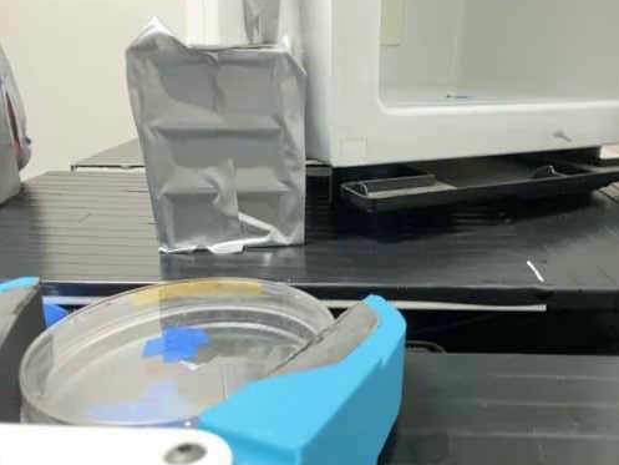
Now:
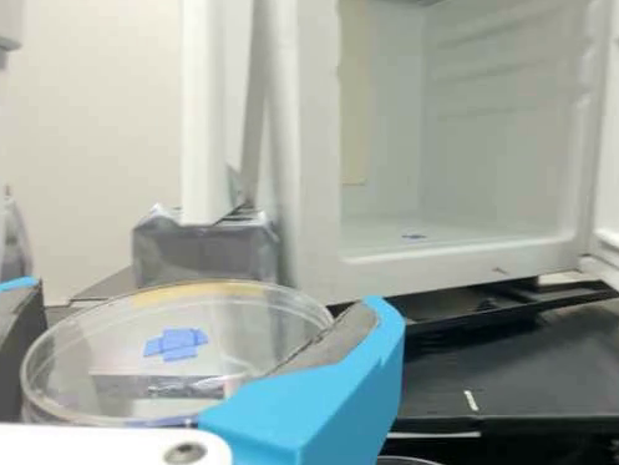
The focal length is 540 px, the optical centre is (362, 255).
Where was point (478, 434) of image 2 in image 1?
[544, 307]
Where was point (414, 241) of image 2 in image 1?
[460, 100]
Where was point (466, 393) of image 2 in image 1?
[529, 263]
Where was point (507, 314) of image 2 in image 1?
[569, 184]
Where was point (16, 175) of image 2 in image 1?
[7, 30]
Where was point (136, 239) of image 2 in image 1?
[131, 64]
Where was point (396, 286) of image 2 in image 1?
[441, 147]
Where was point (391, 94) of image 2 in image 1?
out of view
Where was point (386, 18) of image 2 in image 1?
out of view
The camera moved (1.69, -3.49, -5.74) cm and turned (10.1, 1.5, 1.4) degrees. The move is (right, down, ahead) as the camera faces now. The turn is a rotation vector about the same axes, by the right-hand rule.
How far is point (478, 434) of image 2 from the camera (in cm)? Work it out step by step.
Match in image 1: (544, 307)
Lens distortion: small
Corrected for the turn = (544, 307) rotated by (-10.1, -1.5, -1.4) degrees = (536, 400)
Shift in x = 536 - 478 = 58 px
Pixels from centre = 536 - 362 = 174 px
Depth = (focal length * move right - pixels from centre * move ahead) / shift = (540 * 1.69 - 174 * (-5.74)) / 58 = (912.6 - (-998.76)) / 58 = 1911.36 / 58 = 33.0 cm
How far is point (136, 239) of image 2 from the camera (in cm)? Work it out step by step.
Match in image 1: (131, 64)
Lens distortion: small
Corrected for the turn = (131, 64) rotated by (-10.1, -1.5, -1.4) degrees = (121, 170)
Shift in y = 170 - 239 = -69 px
Pixels from centre = 170 - 255 = -85 px
Depth = (focal length * move down - pixels from centre * move ahead) / shift = (540 * (-3.49) - (-85) * (-5.74)) / (-69) = (-1884.6 - 487.9) / (-69) = -2372.5 / (-69) = 34.4 cm
